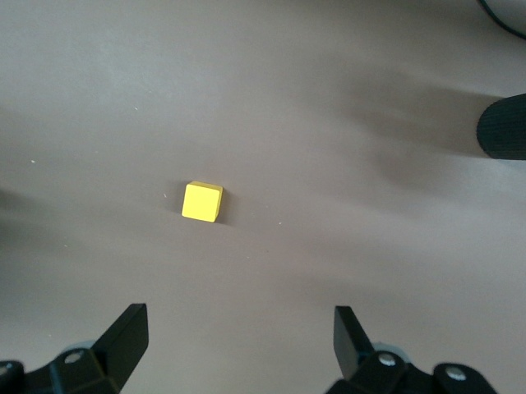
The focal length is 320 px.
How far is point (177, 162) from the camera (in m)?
0.513
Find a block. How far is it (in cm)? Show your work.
Location: (202, 202)
Edge pixels: (198, 219), (206, 183)
Apparent size = √((206 − 198)² + (219 − 183)²) = 37 px
Physical size ≈ 5.6 cm
Distance from the camera = focal length × physical size ÷ apparent size = 320 × 5.6 ÷ 37 = 48.4 cm
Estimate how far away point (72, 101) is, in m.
0.498
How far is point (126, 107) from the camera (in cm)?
49.9
